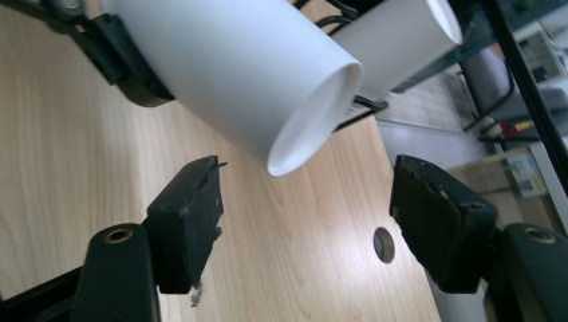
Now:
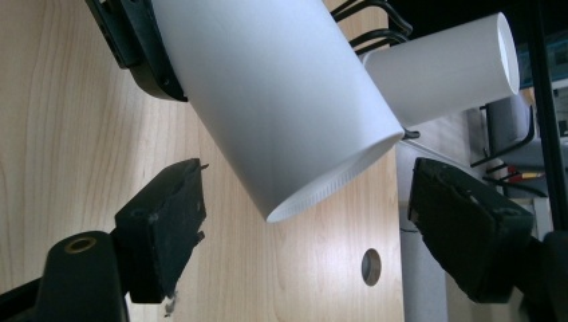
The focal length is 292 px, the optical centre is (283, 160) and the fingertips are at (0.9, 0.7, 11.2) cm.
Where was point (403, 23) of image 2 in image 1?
[345, 7]
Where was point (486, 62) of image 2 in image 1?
[422, 20]
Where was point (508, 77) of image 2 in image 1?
[448, 29]
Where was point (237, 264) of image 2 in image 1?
[251, 269]
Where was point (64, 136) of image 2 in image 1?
[58, 184]
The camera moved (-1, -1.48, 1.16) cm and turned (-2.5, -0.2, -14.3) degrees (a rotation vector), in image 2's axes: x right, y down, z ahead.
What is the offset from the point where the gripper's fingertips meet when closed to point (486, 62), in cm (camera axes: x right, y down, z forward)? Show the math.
In image 1: (422, 20)
Lens distortion: small
Without the rotation = (422, 20) rotated by (2.5, 0.2, 14.3) degrees = (459, 44)
Shift in x = 459 − 486 = -27 px
Pixels from centre = 459 − 283 = 176 px
Depth = (focal length × move right − pixels from centre × move ahead) / shift = (292 × (-1) − 176 × 1.16) / (-27) = (-292 − 204.16) / (-27) = -496.16 / (-27) = 18.4 cm
Right of the camera ≈ 13.0 cm
Down from the camera ≈ -6.3 cm
From the fingertips = (right, down, depth) − fingertips = (13.0, -6.3, 18.4) − (0.9, 0.7, 11.2) = (12.1, -7.0, 7.2) cm
If I closed now, would that point be between the fingertips? no
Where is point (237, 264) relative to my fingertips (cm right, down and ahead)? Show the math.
In image 1: (251, 269)
Lens distortion: small
Without the rotation = (251, 269) rotated by (2.5, 0.2, 14.3) degrees = (228, 244)
Shift in y = 244 − 264 = -20 px
Pixels from centre = 244 − 160 = 84 px
Depth = (focal length × move down − pixels from centre × move ahead) / shift = (292 × (-1.48) − 84 × 1.16) / (-20) = (-432.16 − 97.44) / (-20) = -529.6 / (-20) = 26.5 cm
Right of the camera = (x − centre x) × depth / focal length = (237 − 283) × 26.5 / 292 = -4.2 cm
Down from the camera = (y − centre y) × depth / focal length = (264 − 160) × 26.5 / 292 = 9.4 cm
From the fingertips = (right, down, depth) − fingertips = (-4.2, 9.4, 26.5) − (0.9, 0.7, 11.2) = (-5.1, 8.7, 15.3) cm
If I closed now, would that point be between the fingertips? no
